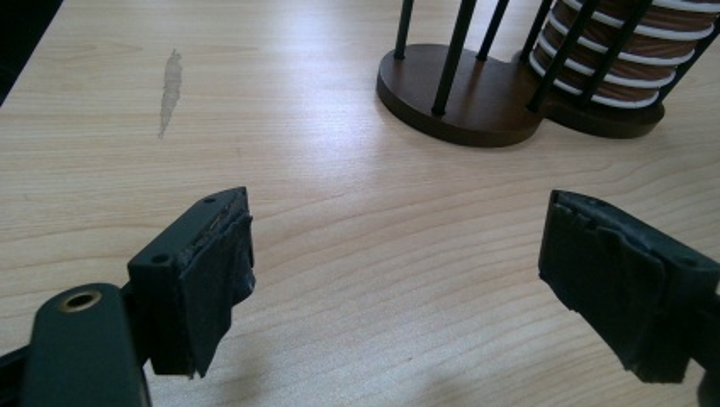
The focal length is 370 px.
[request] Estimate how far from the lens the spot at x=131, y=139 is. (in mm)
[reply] 174
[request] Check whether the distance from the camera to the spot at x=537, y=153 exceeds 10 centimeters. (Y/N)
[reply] Y
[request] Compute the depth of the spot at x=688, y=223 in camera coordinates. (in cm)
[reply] 18.8
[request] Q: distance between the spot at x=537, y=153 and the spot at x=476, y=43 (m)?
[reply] 0.152
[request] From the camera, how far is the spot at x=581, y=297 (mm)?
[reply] 85
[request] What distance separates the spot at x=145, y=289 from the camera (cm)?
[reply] 6.2
